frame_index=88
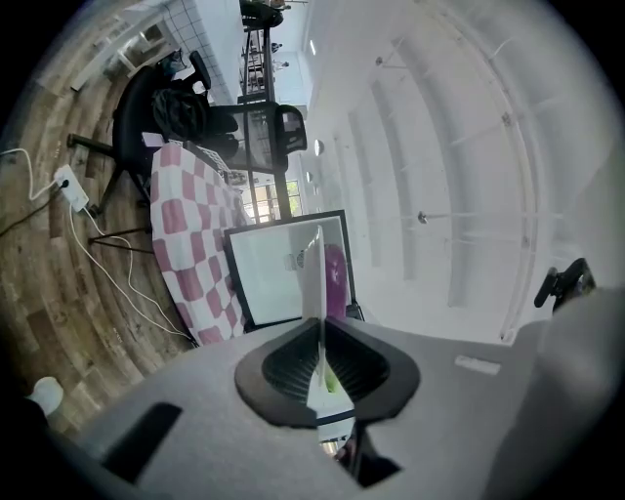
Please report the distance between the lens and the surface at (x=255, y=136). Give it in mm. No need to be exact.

731 millimeters.

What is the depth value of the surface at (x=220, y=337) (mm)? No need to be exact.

376 millimeters.

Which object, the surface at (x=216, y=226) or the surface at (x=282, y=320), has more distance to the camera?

The surface at (x=282, y=320).

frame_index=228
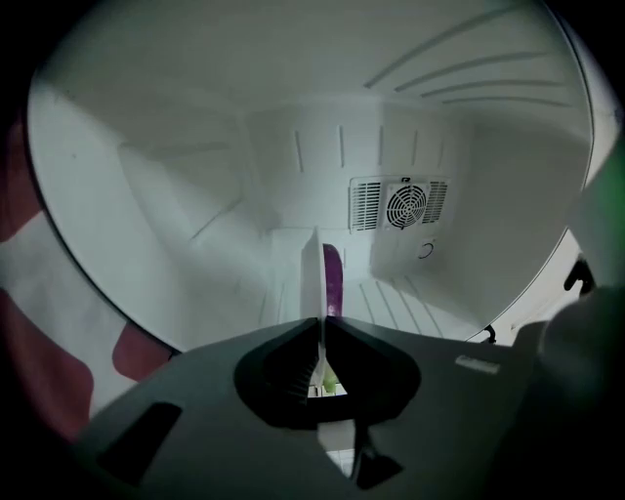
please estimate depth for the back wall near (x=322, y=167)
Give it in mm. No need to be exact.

191 millimeters.

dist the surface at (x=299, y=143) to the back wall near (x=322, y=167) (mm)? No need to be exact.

46 millimeters.

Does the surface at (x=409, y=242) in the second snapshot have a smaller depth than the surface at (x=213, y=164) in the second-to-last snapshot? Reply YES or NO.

YES.

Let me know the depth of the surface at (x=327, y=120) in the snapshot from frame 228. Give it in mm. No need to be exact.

152 millimeters.

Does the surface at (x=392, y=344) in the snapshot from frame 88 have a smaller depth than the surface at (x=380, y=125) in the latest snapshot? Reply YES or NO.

YES.

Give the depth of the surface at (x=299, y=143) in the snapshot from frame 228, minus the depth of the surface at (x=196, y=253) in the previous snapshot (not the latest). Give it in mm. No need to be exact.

-197 millimeters.

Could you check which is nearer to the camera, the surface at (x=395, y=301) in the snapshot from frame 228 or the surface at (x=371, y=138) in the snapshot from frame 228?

The surface at (x=371, y=138) in the snapshot from frame 228.

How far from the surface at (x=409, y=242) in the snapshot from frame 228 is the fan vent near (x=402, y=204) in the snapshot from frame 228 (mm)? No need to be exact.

99 millimeters.

